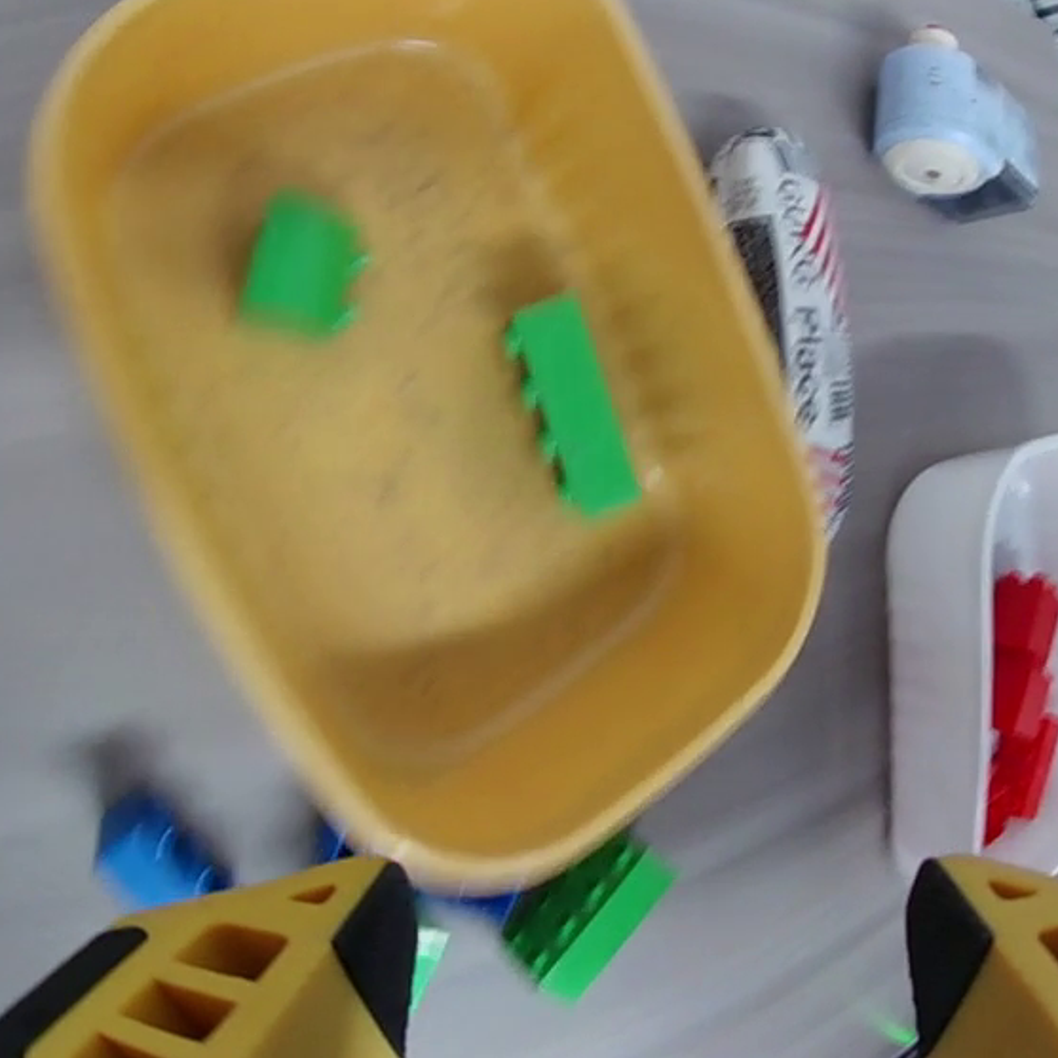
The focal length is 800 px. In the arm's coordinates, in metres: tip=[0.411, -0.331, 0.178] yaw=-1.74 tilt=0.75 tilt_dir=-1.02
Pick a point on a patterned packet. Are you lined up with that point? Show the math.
Patterned packet: at (791, 312)
Going straight down, the gripper lands at: (330, 694)
Offset right in the picture: about 0.140 m
Offset up in the picture: about 0.122 m
Picture right, in the arm's axes = (cos(yaw), sin(yaw)) = (cos(-1.74), sin(-1.74)) = (-0.168, -0.986)
Picture up, in the arm's axes = (-sin(yaw), cos(yaw)) = (0.986, -0.168)
Move = offset right * picture right + offset up * picture up = 0.140 * (-0.168, -0.986) + 0.122 * (0.986, -0.168) = (0.097, -0.159) m
Goal = tip + move = (0.411, -0.331) + (0.097, -0.159) = (0.508, -0.490) m
Length of the move = sqrt(0.097^2 + (-0.159)^2) = 0.186 m
Lined up (within 0.02 m)? 0.186 >= 0.02, so no
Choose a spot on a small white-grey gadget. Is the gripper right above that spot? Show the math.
Small white-grey gadget: at (944, 120)
Going straight down, the gripper lands at: (330, 694)
Offset right in the picture: about 0.223 m
Offset up in the picture: about 0.226 m
Picture right, in the arm's axes = (cos(yaw), sin(yaw)) = (cos(-1.74), sin(-1.74)) = (-0.168, -0.986)
Picture up, in the arm's axes = (-sin(yaw), cos(yaw)) = (0.986, -0.168)
Move = offset right * picture right + offset up * picture up = 0.223 * (-0.168, -0.986) + 0.226 * (0.986, -0.168) = (0.185, -0.258) m
Goal = tip + move = (0.411, -0.331) + (0.185, -0.258) = (0.596, -0.589) m
Length of the move = sqrt(0.185^2 + (-0.258)^2) = 0.317 m
Lined up (within 0.02 m)? 0.317 >= 0.02, so no
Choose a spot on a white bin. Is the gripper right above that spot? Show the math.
White bin: at (931, 593)
Going straight down, the gripper lands at: (330, 694)
Offset right in the picture: about 0.235 m
Offset up in the picture: about 0.022 m
Picture right, in the arm's axes = (cos(yaw), sin(yaw)) = (cos(-1.74), sin(-1.74)) = (-0.168, -0.986)
Picture up, in the arm's axes = (-sin(yaw), cos(yaw)) = (0.986, -0.168)
Move = offset right * picture right + offset up * picture up = 0.235 * (-0.168, -0.986) + 0.022 * (0.986, -0.168) = (-0.018, -0.235) m
Goal = tip + move = (0.411, -0.331) + (-0.018, -0.235) = (0.393, -0.566) m
Length of the move = sqrt((-0.018)^2 + (-0.235)^2) = 0.236 m
Lined up (within 0.02 m)? 0.236 >= 0.02, so no
